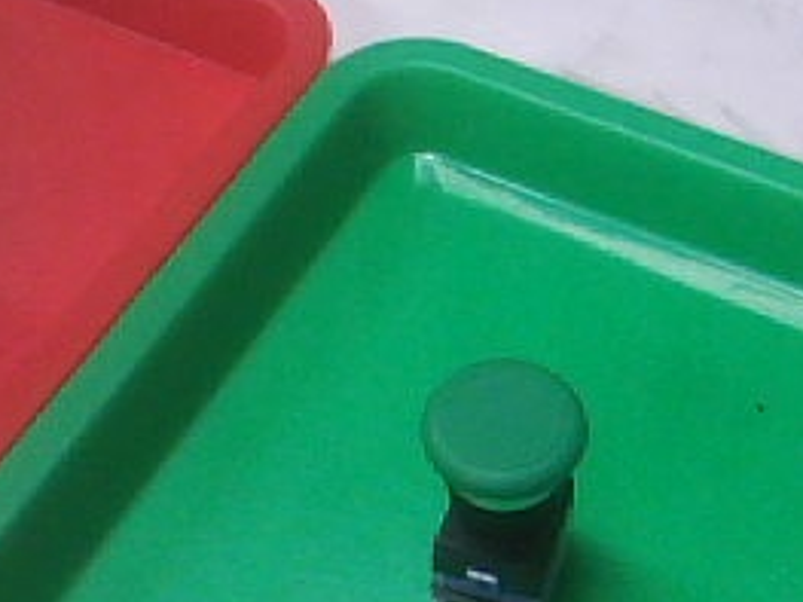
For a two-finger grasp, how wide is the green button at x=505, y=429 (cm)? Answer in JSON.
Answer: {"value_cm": 3.6}
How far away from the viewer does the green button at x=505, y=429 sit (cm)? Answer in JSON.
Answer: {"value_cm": 34.0}
